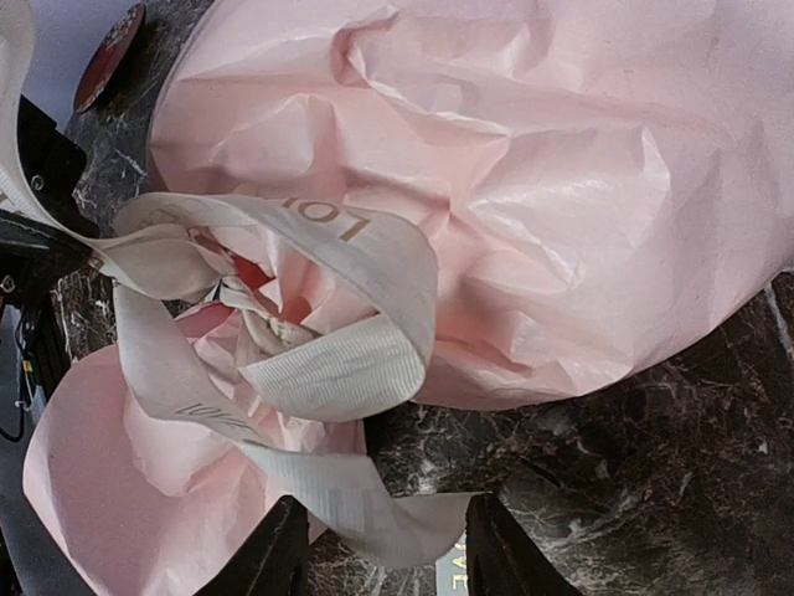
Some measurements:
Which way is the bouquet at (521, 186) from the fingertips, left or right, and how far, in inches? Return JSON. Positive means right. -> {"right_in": 1.1}
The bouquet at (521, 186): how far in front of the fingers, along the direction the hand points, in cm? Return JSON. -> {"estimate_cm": 2.3}
